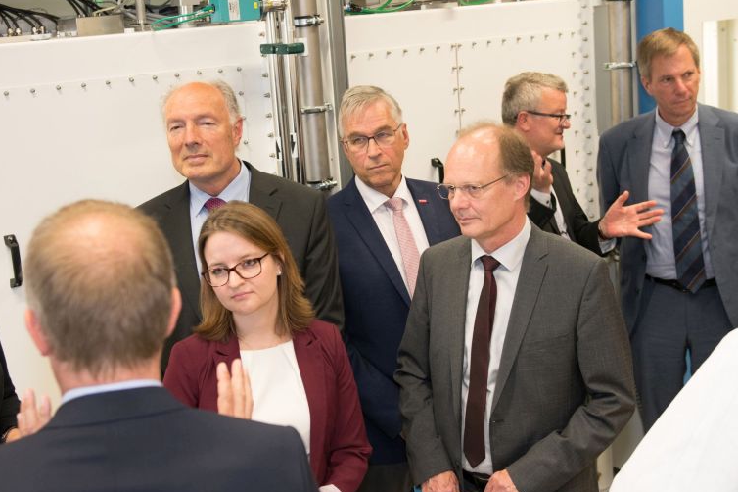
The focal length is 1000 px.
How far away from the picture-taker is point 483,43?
11.5ft

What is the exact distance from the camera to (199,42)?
2.90 meters

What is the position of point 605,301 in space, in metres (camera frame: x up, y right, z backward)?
(-0.11, 0.49, -2.08)

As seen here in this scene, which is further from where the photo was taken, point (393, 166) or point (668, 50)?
point (668, 50)

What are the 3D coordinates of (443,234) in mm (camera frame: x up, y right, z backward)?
(30, 198, -2639)

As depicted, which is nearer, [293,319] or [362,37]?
[293,319]

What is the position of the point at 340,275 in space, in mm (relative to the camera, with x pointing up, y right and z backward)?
(-76, -74, -2553)

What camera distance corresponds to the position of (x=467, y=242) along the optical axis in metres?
2.24

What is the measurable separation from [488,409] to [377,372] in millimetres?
436

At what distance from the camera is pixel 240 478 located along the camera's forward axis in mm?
1110

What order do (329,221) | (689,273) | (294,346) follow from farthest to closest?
(689,273)
(329,221)
(294,346)

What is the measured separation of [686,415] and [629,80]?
2714mm

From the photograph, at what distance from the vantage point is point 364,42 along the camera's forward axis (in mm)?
3216

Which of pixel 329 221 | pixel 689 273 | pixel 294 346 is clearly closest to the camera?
pixel 294 346

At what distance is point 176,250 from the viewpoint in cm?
242

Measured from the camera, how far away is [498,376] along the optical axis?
6.93ft

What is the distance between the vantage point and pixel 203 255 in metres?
2.03

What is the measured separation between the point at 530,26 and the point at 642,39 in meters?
0.40

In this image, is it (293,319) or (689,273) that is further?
(689,273)

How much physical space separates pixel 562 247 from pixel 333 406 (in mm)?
591

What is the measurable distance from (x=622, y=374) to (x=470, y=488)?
425mm

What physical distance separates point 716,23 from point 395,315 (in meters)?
2.22

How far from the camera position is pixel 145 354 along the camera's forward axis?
1.13 meters
